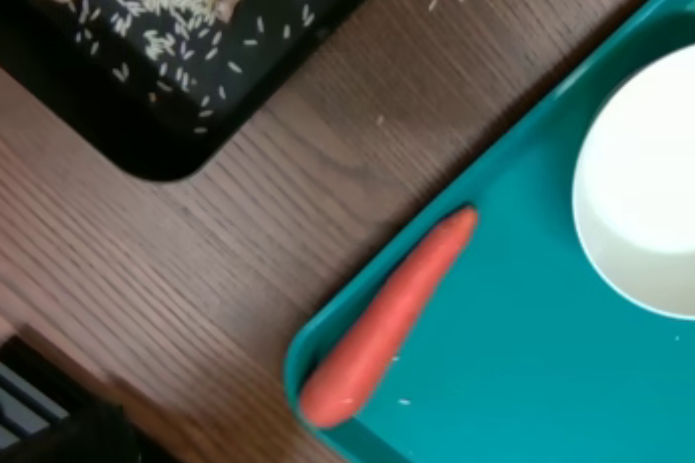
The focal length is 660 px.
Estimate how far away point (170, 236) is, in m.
0.324
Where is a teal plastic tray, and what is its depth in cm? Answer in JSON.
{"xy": [569, 443], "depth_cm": 36.6}
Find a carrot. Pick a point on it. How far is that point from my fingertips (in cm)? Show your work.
Where the fingertips would meet: pixel (440, 437), depth ≈ 9.5 cm
Carrot: pixel (345, 379), depth ≈ 31.6 cm
Forward = object depth - fingertip depth = 31.6 - 9.5 = 22.1 cm
Right of the fingertips ≈ -4.8 cm
Down from the fingertips ≈ 5.0 cm
Straight-line distance = √(forward² + right² + down²) = √(22.1² + (-4.8)² + 5.0²) = 23.2 cm
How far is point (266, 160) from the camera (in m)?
0.310
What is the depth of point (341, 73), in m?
0.295
